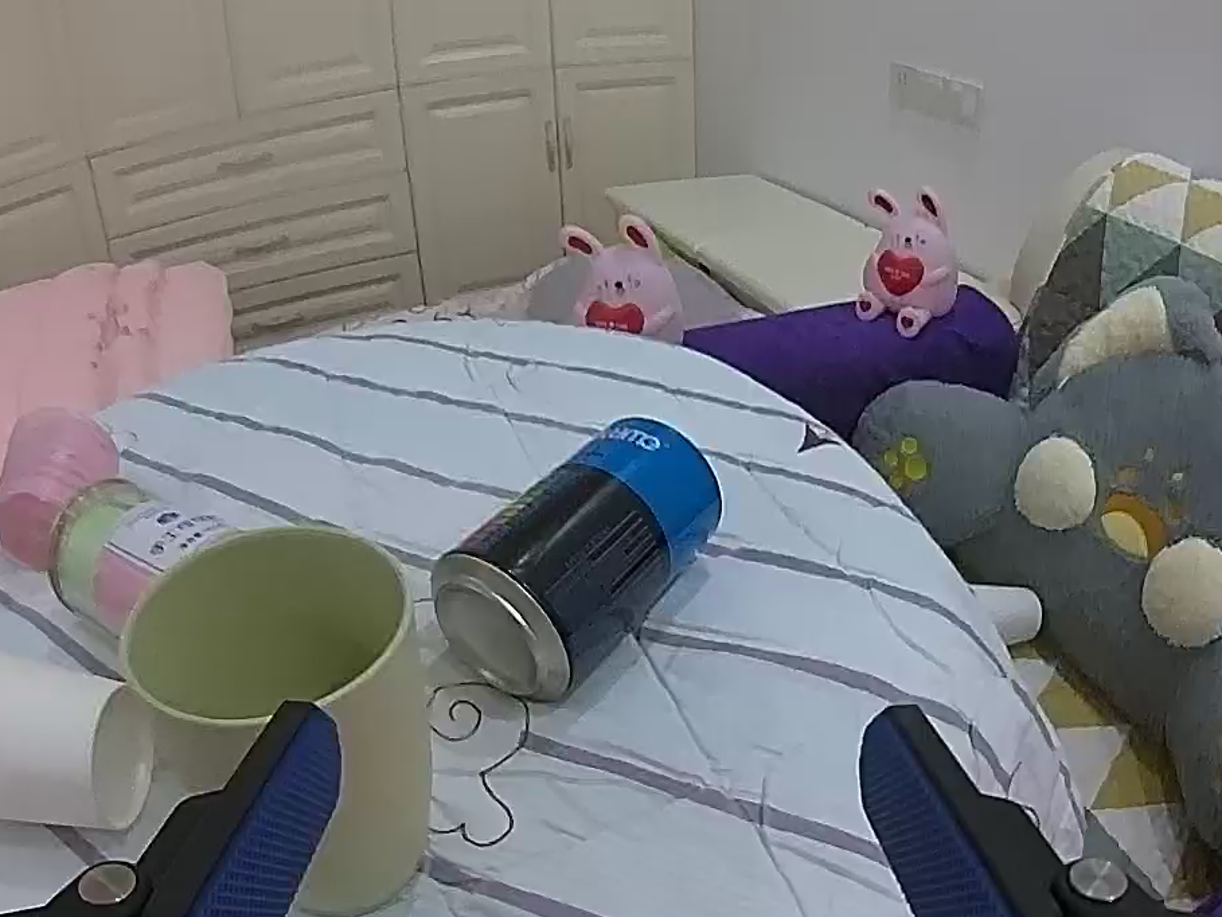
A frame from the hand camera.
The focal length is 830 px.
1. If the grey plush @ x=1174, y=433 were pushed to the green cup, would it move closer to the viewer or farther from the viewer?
closer
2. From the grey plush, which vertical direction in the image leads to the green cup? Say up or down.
down
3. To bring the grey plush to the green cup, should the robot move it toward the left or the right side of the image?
left
